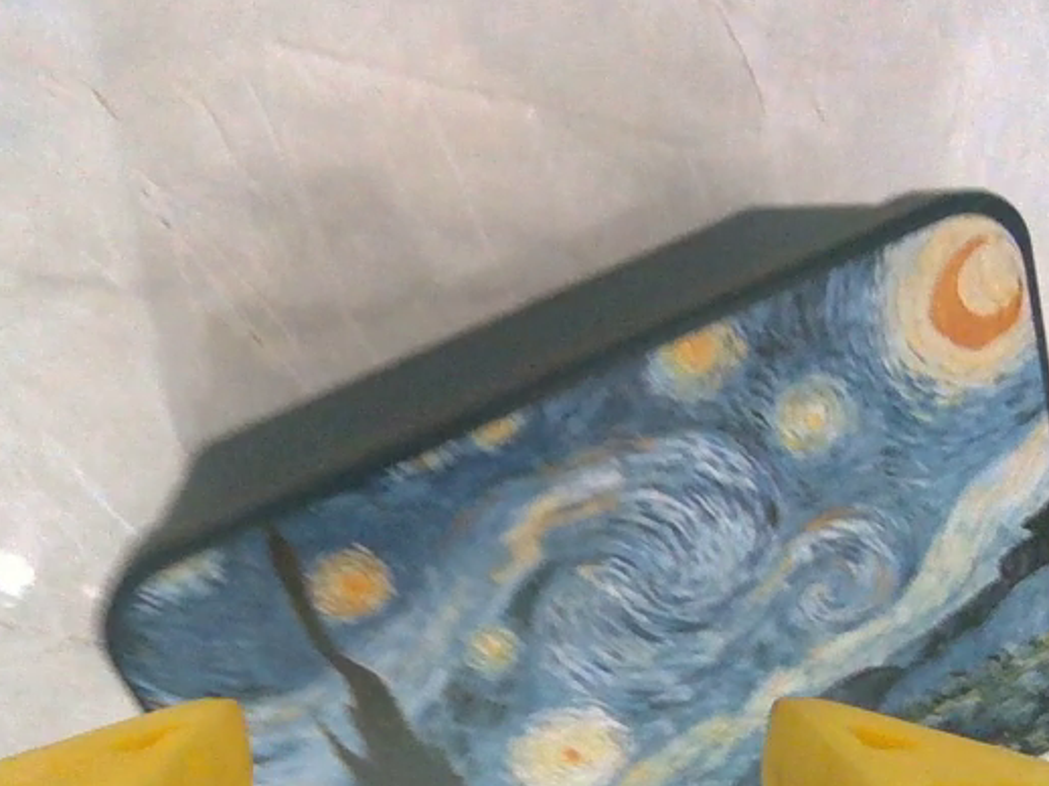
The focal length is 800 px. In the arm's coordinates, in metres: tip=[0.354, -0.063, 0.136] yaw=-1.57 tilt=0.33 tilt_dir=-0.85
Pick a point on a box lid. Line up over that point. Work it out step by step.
Box lid: at (675, 541)
Where the gripper would land: (441, 590)
Gap right in the picture ≈ 0.042 m
Gap up in the picture ≈ 0.005 m
Picture right, in the arm's axes = (cos(yaw), sin(yaw)) = (cos(-1.57), sin(-1.57)) = (0.001, -1.000)
Picture up, in the arm's axes = (-sin(yaw), cos(yaw)) = (1.000, 0.001)
Move = gap right × picture right + gap up × picture up = 0.042 × (0.001, -1.000) + 0.005 × (1.000, 0.001) = (0.005, -0.042) m
Goal = tip + move = (0.354, -0.063) + (0.005, -0.042) = (0.359, -0.105) m
Length of the move = √(0.005² + (-0.042)²) = 0.042 m
Lined up to begin with (within 0.02 m)? 0.042 ≥ 0.02, so no
